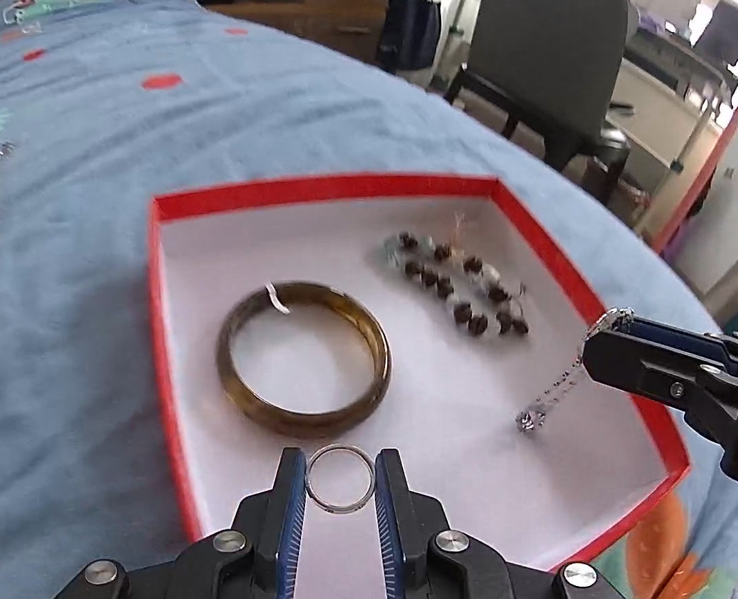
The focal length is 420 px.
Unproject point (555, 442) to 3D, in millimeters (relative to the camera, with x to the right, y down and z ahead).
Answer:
(91, 66, 181)

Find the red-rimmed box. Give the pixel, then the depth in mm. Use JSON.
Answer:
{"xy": [158, 324], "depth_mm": 136}

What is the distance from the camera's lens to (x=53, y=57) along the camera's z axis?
429 mm

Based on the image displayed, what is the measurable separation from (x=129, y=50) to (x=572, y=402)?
65.2cm

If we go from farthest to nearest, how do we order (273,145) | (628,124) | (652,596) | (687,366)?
(628,124)
(273,145)
(652,596)
(687,366)

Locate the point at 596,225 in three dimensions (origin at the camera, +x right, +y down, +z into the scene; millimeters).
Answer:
(201, -70, 331)

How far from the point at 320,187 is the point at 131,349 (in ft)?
0.398

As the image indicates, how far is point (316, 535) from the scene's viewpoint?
134mm

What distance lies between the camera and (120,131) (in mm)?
278

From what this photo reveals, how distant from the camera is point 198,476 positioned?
13.5cm

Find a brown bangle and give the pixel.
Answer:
[304, 357]

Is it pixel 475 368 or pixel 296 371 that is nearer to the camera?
pixel 296 371

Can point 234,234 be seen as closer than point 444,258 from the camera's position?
Yes

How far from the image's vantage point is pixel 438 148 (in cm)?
33.7

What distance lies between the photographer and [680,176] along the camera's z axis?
1.082 metres

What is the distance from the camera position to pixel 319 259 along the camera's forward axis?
0.221 meters

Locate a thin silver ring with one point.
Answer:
(339, 489)

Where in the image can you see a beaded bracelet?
(457, 290)

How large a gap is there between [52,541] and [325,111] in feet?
1.181

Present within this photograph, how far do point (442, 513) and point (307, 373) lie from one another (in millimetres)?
100

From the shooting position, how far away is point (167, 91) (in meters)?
0.348
